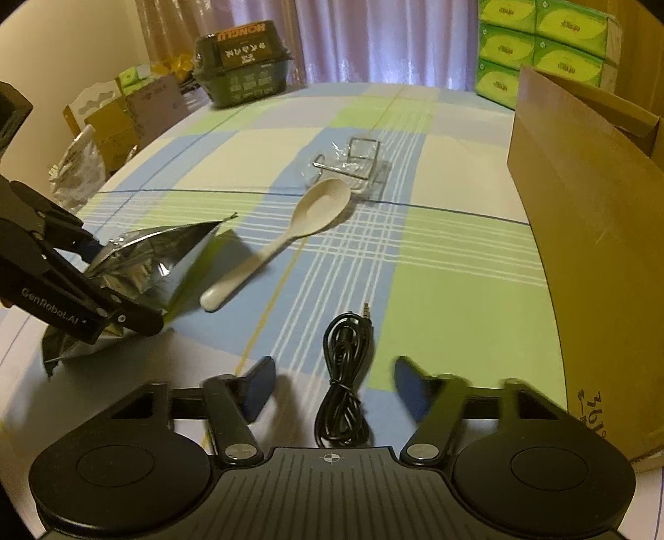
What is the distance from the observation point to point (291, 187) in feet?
1.009

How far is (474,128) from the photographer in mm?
381

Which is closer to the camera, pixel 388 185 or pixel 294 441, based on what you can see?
pixel 294 441

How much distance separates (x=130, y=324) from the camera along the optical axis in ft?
0.550

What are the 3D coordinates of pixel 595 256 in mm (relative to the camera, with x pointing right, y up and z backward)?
(145, 17, -124)

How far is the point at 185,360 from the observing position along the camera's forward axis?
0.607 ft

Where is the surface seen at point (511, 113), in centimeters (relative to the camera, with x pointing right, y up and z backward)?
(32.8, 31.8, -43.0)

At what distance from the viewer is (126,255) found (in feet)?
0.555

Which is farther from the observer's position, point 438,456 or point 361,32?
point 361,32

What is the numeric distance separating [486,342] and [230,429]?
0.530 ft

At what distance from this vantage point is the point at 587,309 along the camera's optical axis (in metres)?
0.131

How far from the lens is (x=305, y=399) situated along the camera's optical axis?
0.163 metres

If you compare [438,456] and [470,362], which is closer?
[438,456]

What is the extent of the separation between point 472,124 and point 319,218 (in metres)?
0.318

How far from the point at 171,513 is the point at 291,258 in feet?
0.694

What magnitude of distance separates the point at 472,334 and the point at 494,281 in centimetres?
5.1

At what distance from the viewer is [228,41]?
433mm
